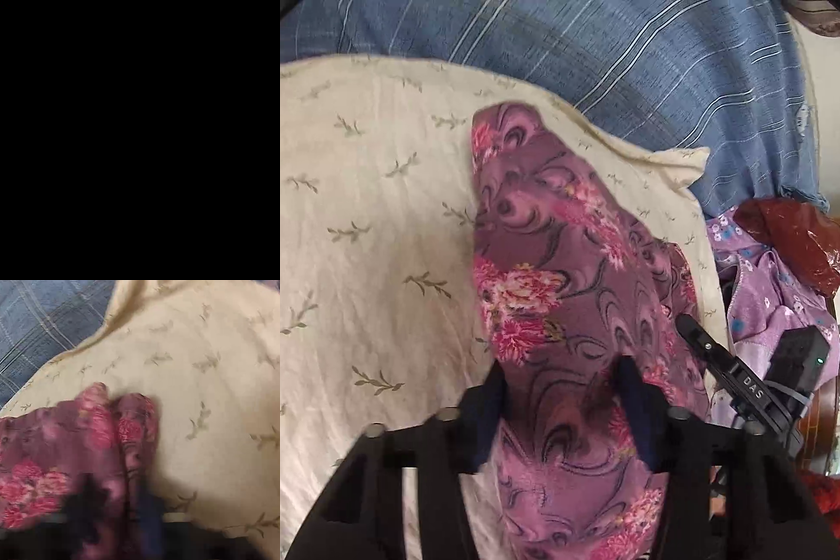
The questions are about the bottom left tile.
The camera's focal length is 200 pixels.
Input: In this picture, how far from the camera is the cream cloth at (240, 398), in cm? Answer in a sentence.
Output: Relative to the camera, the cream cloth at (240, 398) sits at a depth of 12 cm.
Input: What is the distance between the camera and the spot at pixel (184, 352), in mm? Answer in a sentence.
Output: The spot at pixel (184, 352) lies at roughly 162 mm from the camera.
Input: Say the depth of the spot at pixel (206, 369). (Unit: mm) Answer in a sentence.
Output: The estimated depth of the spot at pixel (206, 369) from the camera is 143 mm.
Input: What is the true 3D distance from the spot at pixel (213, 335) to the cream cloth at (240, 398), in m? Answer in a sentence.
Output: The spot at pixel (213, 335) and the cream cloth at (240, 398) are 0.06 m apart.
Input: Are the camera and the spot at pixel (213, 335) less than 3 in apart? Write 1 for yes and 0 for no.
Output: 0
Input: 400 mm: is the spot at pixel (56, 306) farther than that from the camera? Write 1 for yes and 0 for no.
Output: 0
